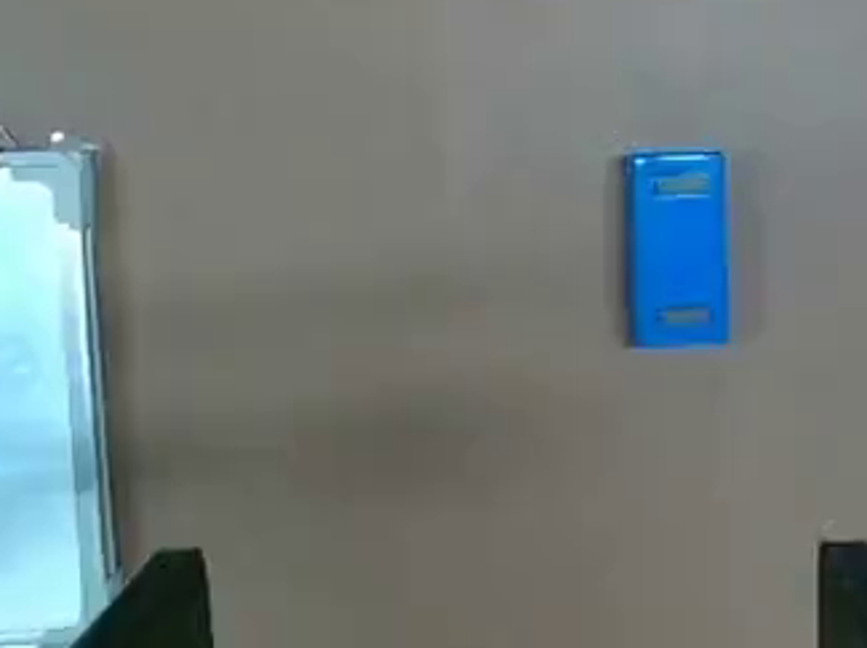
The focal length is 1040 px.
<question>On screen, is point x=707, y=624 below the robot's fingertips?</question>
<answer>Yes.</answer>
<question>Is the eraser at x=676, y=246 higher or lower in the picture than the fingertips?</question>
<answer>Higher.</answer>
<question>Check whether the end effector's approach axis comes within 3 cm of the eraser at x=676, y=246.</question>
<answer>No.</answer>
